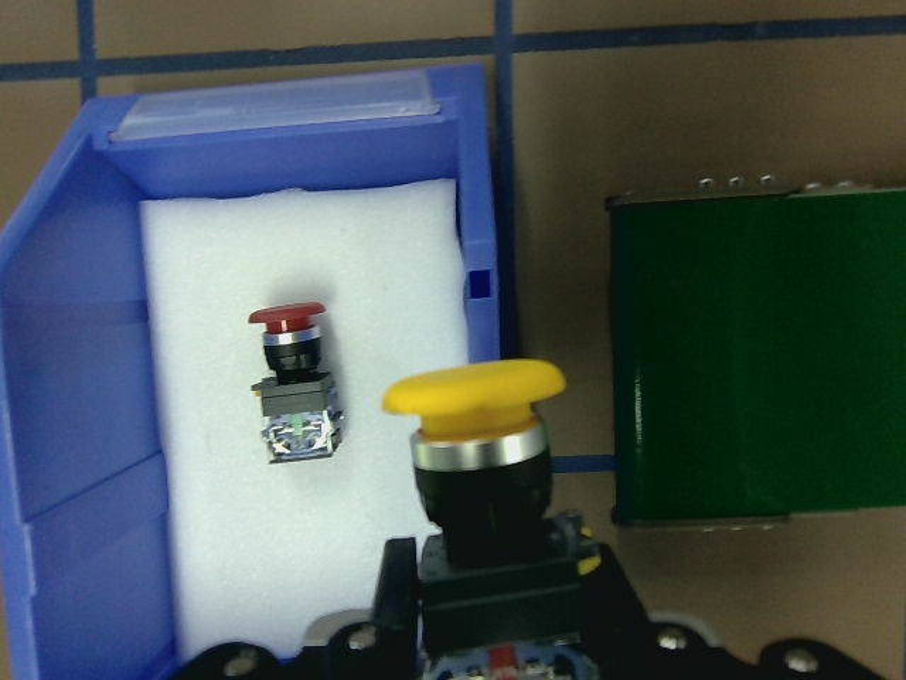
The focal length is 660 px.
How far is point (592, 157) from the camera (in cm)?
37.0
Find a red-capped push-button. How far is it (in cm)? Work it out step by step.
Pixel: (288, 318)
Opposite edges: (258, 322), (318, 314)
Span in the image = sqrt((318 - 258)^2 + (322 - 314)^2) = 61 px
Real span ≈ 3.0 cm
Distance = focal length * real span / span in the image = 660 * 3.0 / 61 = 32.5 cm
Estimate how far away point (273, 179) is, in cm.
33.7
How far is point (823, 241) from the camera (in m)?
0.308
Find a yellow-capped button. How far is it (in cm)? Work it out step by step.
Pixel: (476, 400)
Opposite edges: (394, 412), (564, 389)
Span in the image = sqrt((564 - 394)^2 + (412 - 389)^2) = 172 px
Real span ≈ 3.9 cm
Distance = focal length * real span / span in the image = 660 * 3.9 / 172 = 15.0 cm
